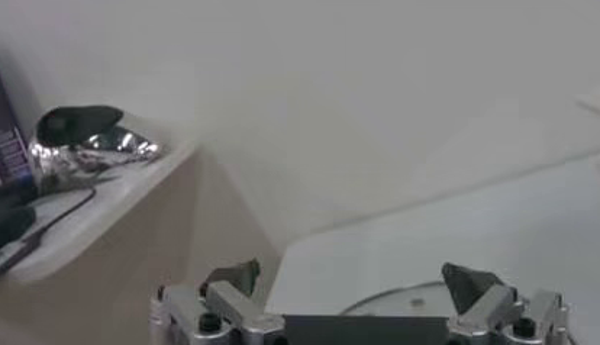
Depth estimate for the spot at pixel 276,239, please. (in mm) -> About 779 mm.
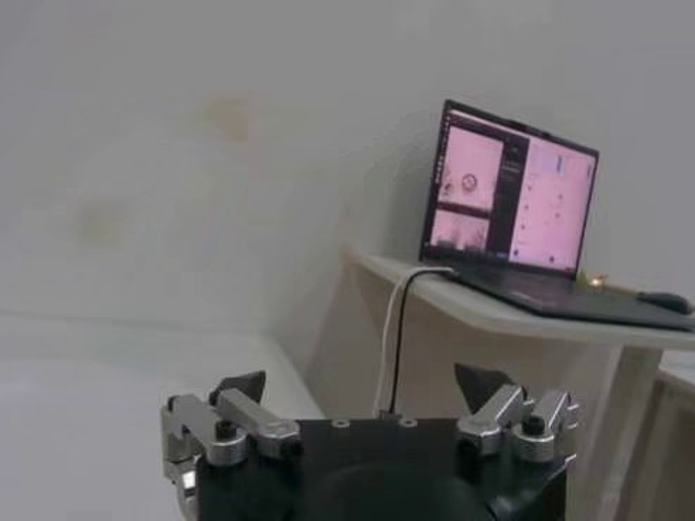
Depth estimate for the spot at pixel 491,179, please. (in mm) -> About 777 mm.
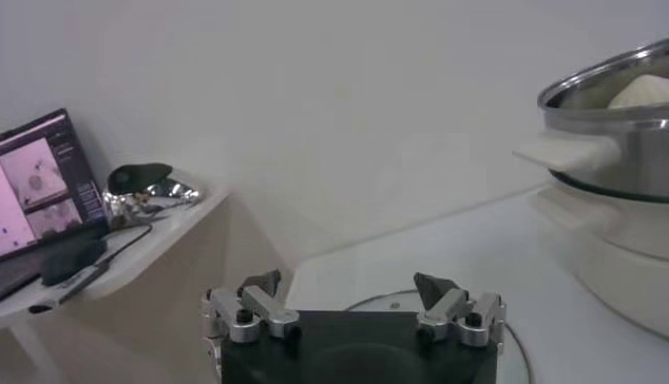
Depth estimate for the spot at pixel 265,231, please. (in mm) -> About 738 mm.
